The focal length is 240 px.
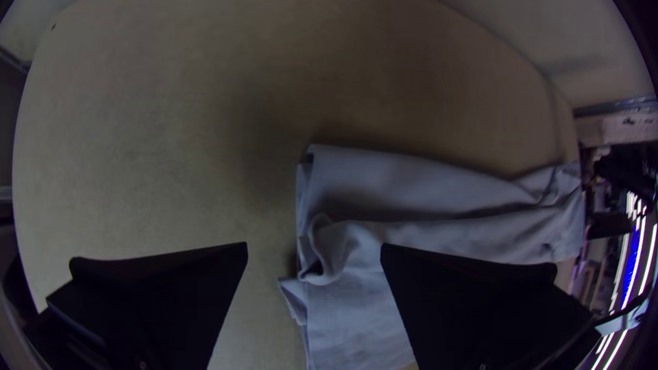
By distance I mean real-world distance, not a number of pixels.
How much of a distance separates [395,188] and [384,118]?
56 mm

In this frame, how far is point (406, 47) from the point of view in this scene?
0.180 meters

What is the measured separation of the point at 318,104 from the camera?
6.15 inches

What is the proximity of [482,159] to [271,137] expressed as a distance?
219 millimetres

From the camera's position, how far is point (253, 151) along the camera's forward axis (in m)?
0.145

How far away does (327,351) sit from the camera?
0.154m

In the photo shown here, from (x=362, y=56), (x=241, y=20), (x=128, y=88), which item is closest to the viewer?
(x=128, y=88)

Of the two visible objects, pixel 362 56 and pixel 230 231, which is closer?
pixel 230 231

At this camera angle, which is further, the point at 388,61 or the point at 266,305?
the point at 388,61

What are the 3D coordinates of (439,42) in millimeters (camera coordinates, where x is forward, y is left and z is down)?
(197, -138, -160)

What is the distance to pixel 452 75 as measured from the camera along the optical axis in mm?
198

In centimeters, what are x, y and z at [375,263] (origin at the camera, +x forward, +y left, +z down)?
(14.3, -3.9, 4.8)

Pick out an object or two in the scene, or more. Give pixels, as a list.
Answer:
- loose curl (329,254)

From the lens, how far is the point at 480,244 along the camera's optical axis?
183 millimetres

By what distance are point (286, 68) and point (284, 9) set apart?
0.196 ft

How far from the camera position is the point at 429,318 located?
0.213 feet

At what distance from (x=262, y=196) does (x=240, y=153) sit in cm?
3.0

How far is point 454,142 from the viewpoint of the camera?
0.195 metres
